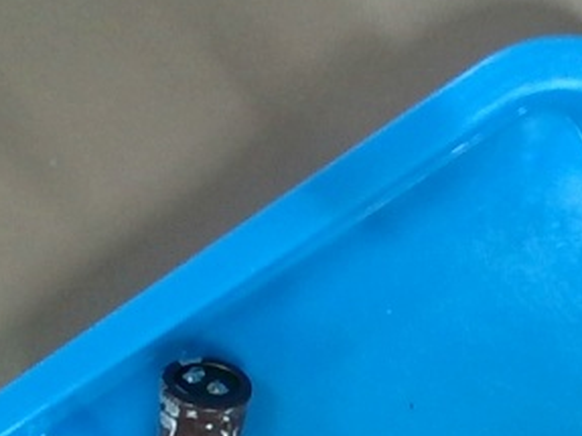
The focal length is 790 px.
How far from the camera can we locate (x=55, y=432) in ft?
0.927

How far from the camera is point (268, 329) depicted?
0.859 feet

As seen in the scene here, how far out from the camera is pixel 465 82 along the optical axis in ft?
0.655

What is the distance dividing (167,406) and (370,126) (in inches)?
4.21

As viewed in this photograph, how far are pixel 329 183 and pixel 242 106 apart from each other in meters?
0.047

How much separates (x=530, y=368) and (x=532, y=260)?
38 millimetres

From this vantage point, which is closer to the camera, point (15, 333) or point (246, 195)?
point (246, 195)

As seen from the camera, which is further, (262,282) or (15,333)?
(15,333)

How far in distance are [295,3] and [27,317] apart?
142mm

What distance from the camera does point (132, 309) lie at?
23.5cm

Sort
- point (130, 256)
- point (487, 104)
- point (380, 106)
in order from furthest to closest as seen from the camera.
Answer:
point (130, 256), point (380, 106), point (487, 104)

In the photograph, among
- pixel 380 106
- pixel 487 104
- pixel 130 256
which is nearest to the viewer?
pixel 487 104

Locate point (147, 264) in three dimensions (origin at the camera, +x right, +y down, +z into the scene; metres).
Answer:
(-0.047, 0.015, 0.266)

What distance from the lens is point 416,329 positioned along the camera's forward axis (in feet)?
0.835

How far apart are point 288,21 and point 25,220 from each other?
0.362 ft

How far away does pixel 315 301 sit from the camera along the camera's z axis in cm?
25.6

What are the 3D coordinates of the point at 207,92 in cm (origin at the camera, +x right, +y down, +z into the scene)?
(-2.5, -3.9, 24.4)

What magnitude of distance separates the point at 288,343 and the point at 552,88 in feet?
0.395

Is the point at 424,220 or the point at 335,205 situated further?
the point at 424,220

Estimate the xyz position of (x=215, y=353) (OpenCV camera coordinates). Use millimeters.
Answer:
(-25, 45, 267)

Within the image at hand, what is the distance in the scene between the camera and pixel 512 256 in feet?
0.794

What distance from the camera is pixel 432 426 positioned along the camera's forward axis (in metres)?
0.265

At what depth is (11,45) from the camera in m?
0.250
